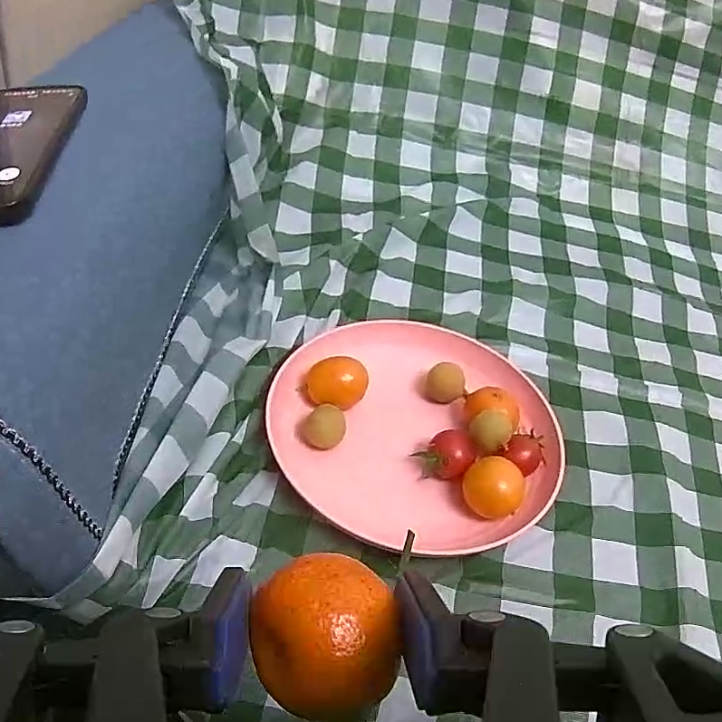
Q1. Pushing it toward the image centre, which direction does the green checked cloth at (x=569, y=100) go: right or left?
A1. left

Q2. To move the green checked cloth at (x=569, y=100) toward the middle of the image, do I slide it right or left?
A2. left

